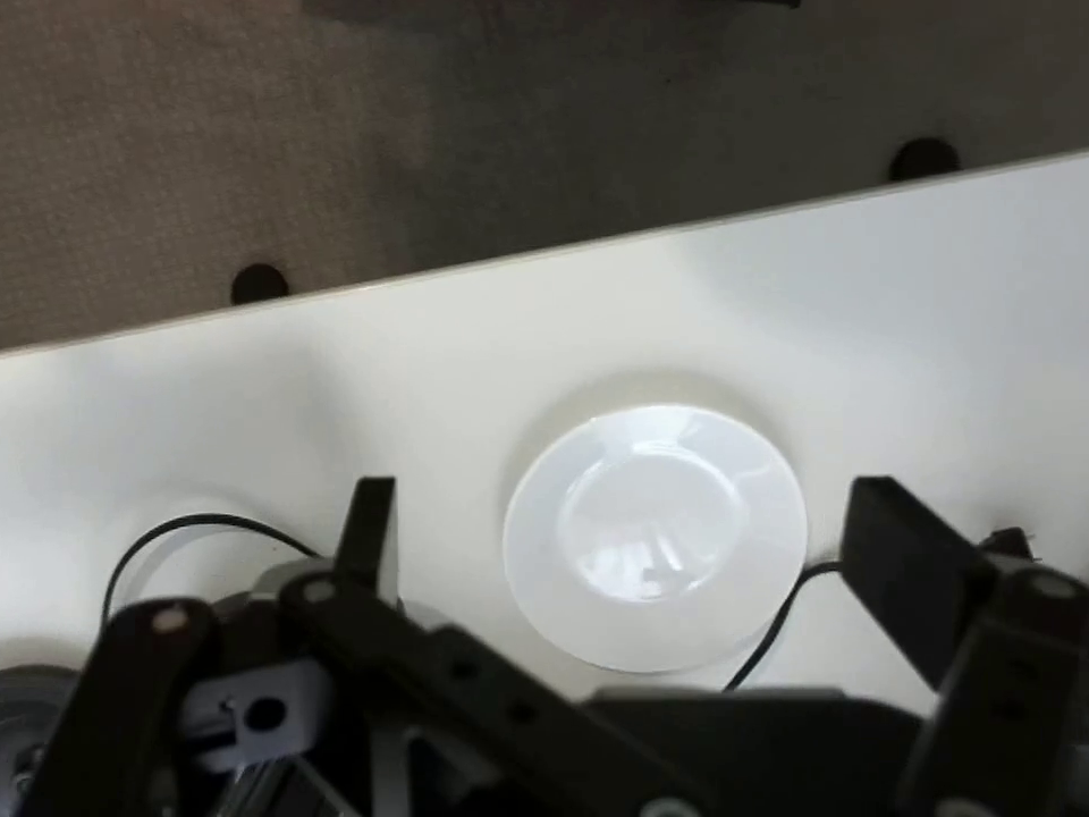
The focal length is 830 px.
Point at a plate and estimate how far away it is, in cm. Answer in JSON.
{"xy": [656, 529], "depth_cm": 47.2}
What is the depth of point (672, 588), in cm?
48.4
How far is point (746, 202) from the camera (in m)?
1.096
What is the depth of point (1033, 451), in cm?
45.6
